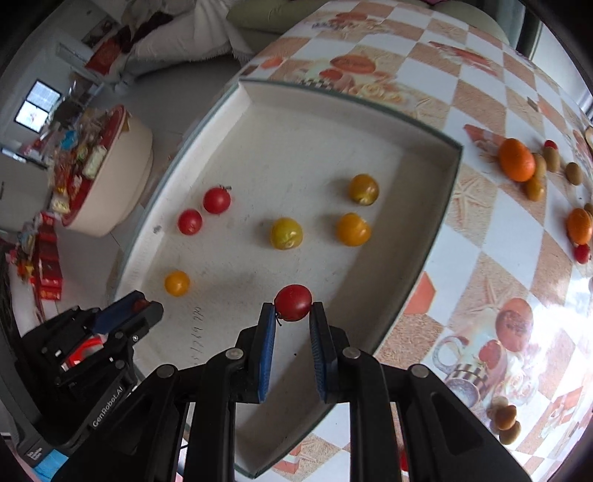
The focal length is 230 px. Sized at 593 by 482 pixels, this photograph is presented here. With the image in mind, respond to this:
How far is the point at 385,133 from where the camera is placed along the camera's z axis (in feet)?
0.496

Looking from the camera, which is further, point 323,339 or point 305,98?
point 305,98

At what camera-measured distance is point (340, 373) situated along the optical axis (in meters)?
0.071

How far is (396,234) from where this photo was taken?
5.72 inches

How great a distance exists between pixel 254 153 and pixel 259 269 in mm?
104

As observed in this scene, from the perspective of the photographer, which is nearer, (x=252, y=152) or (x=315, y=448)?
(x=315, y=448)

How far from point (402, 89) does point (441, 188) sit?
4.63 inches

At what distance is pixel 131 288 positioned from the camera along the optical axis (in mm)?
194

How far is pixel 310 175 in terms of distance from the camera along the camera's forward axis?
169 mm

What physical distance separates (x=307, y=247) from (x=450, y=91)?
0.741 feet

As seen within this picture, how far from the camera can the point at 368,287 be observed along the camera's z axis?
145 millimetres

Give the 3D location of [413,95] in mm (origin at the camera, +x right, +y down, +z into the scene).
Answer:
(120, -154, 158)

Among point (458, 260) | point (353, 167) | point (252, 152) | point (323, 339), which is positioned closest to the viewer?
point (323, 339)

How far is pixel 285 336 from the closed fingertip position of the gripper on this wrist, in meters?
0.033

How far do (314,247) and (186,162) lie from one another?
0.141 m

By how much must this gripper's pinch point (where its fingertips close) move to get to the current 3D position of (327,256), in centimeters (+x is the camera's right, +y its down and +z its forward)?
(2.4, -3.4, 2.6)

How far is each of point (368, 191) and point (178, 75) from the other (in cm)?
199.5

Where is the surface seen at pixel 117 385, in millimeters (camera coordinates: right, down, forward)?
(-94, 72, 80)

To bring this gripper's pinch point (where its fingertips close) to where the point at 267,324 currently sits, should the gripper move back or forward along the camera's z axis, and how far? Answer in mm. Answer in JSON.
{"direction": "back", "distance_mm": 36}

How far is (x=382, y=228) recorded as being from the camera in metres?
0.149

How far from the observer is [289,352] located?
0.151 m

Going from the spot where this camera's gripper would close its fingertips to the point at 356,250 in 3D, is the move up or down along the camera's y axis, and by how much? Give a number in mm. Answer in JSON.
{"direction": "up", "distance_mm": 38}

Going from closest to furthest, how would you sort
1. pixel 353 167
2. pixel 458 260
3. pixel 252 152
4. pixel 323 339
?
1. pixel 323 339
2. pixel 458 260
3. pixel 353 167
4. pixel 252 152

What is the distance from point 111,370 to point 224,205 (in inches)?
5.71

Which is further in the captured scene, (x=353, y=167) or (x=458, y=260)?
(x=353, y=167)

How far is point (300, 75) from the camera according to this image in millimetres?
197

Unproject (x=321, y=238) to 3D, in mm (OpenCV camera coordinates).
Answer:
(21, -10, 158)
